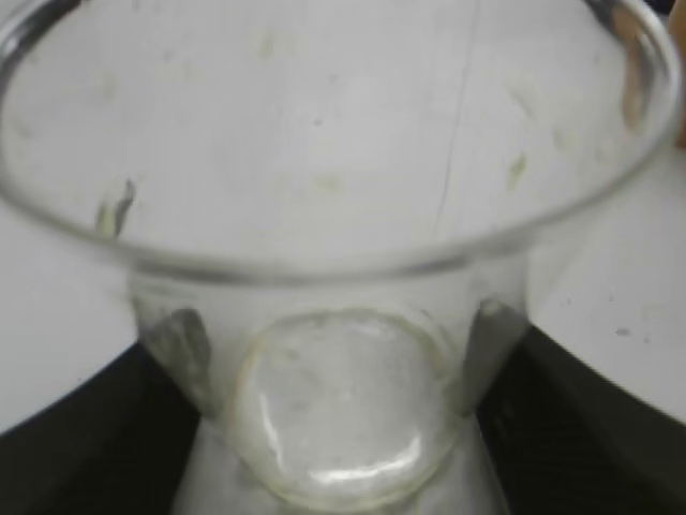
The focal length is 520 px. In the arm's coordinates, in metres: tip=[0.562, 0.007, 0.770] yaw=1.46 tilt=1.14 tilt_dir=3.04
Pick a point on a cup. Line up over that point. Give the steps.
Cup: pixel (333, 215)
Where the gripper would land: (340, 379)
Gap right in the picture ≈ -0.002 m
Gap up in the picture ≈ 0.068 m
Picture right, in the arm's axes = (cos(yaw), sin(yaw)) = (cos(1.46), sin(1.46)) = (0.111, 0.994)
Picture up, in the arm's axes = (-sin(yaw), cos(yaw)) = (-0.994, 0.111)
Move = gap right × picture right + gap up × picture up = -0.002 × (0.111, 0.994) + 0.068 × (-0.994, 0.111) = (-0.068, 0.006) m
Target = tip + move = (0.562, 0.007) + (-0.068, 0.006) = (0.494, 0.013) m
Distance to move = √((-0.068)² + 0.006²) = 0.068 m
Lined up before moving (within 0.02 m)? 0.068 ≥ 0.02, so no
